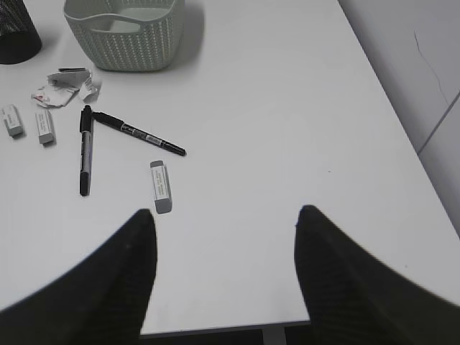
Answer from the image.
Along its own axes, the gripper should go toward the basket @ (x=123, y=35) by 12.8 cm to the left and 2.9 cm up.
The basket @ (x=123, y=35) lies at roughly 46.3 cm from the camera.
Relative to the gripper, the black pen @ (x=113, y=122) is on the left.
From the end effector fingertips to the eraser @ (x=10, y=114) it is 44.9 cm.
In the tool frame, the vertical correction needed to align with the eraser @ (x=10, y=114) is 6.4 cm down.
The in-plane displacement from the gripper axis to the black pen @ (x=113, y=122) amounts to 14.0 cm to the left and 7.2 cm down.
